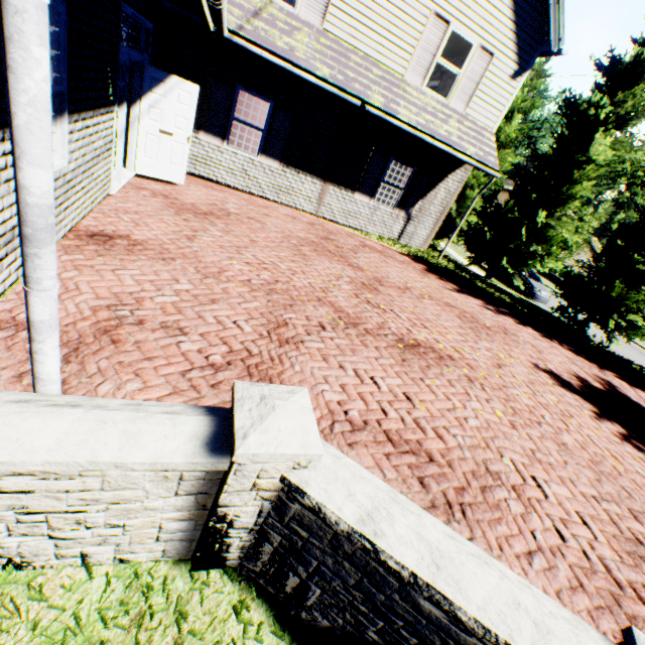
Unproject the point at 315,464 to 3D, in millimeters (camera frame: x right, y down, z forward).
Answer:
(-36, 768, 1750)

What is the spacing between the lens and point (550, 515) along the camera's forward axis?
3.30m

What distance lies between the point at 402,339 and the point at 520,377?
7.87 feet

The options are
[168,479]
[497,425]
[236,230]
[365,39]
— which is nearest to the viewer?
[168,479]

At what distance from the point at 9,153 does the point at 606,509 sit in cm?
717

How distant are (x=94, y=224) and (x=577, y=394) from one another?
30.2 feet

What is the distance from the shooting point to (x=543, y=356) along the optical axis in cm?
736

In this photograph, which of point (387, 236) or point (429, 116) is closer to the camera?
point (429, 116)

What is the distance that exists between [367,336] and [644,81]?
677 inches

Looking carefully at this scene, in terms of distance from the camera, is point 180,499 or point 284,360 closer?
point 180,499

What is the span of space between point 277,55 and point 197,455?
29.6ft

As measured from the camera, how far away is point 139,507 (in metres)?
1.75

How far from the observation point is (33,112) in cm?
106

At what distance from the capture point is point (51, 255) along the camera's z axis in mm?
1347

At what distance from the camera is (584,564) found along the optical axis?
2.96m

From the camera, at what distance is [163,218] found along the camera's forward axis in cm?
636

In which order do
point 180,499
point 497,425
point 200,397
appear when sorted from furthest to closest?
point 497,425 → point 200,397 → point 180,499

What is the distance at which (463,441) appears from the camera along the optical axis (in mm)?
3701

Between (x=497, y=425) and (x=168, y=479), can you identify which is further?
(x=497, y=425)

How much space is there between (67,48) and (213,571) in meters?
5.20

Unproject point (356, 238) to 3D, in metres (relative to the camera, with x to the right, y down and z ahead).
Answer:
(1.10, -2.73, 10.48)

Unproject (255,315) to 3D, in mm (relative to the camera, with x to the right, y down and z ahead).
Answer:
(-956, -93, 4602)

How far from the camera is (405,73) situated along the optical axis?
9281mm
